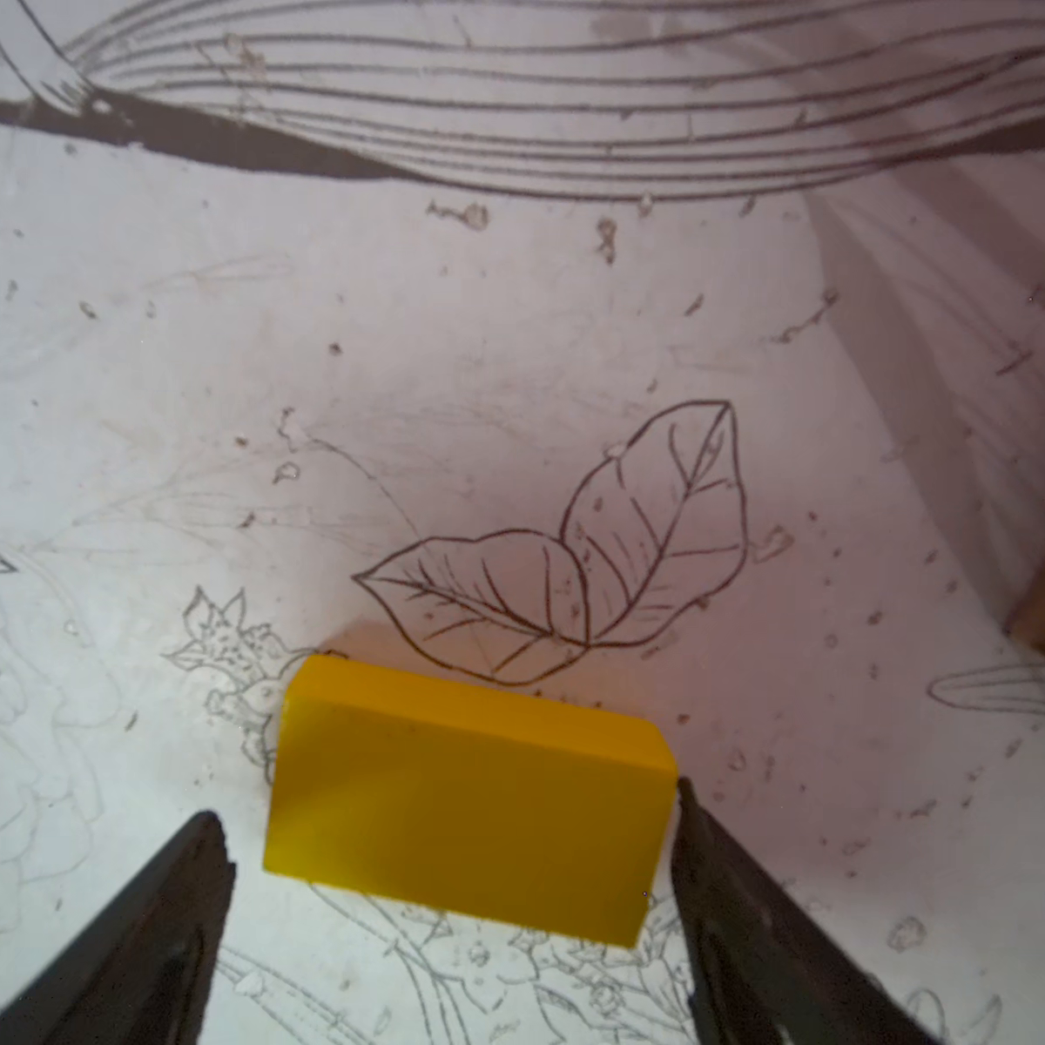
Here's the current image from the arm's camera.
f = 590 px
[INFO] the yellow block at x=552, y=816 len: 0.060 meters
